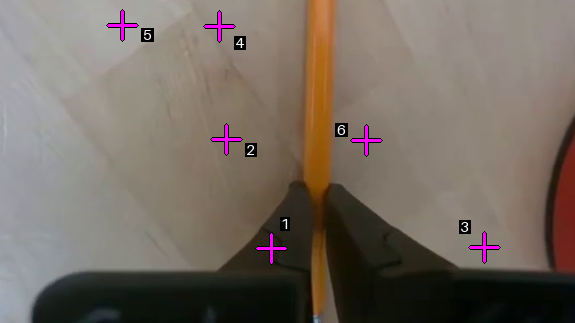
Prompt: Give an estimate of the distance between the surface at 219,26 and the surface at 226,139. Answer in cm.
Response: Around 3.2 centimetres.

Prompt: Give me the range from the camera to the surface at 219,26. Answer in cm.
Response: Around 9.3 centimetres.

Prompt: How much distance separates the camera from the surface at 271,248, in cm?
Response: Around 6.6 centimetres.

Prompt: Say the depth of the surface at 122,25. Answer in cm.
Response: Around 9.0 centimetres.

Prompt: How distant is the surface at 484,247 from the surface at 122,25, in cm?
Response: Around 13.5 centimetres.

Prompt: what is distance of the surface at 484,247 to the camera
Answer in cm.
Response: Around 12.2 centimetres.

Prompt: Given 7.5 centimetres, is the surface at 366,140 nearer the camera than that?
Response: No.

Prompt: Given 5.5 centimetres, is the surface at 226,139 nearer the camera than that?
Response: No.

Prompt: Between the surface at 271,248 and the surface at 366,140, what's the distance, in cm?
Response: Around 5.4 centimetres.

